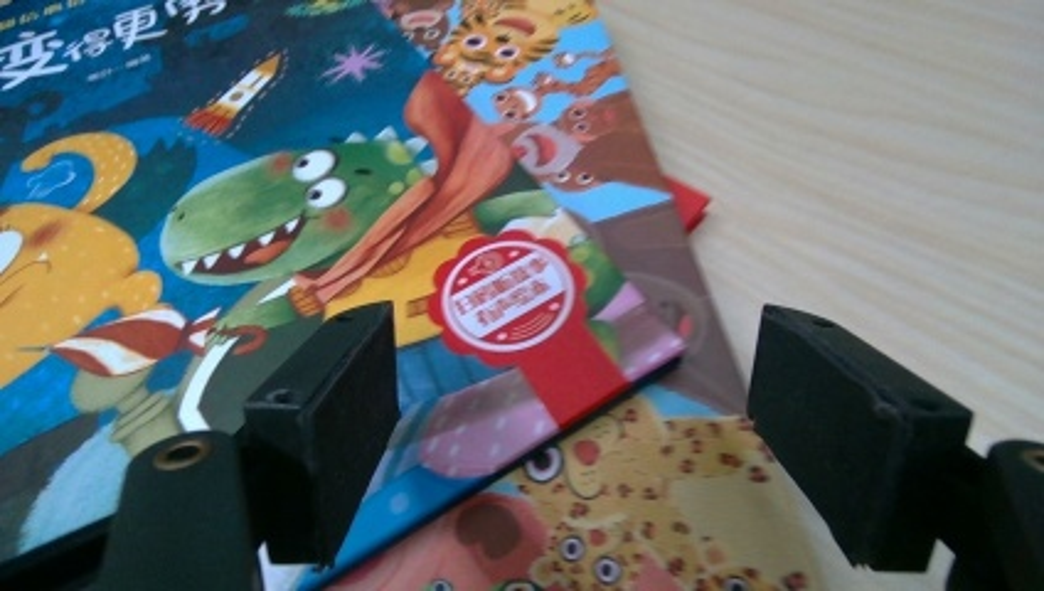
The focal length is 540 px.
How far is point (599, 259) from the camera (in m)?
0.135
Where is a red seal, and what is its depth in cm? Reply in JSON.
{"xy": [508, 313], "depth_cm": 12.8}
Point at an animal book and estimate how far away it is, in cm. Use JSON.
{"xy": [259, 180], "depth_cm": 15.6}
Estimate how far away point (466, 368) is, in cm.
12.2
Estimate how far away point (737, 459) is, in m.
0.109
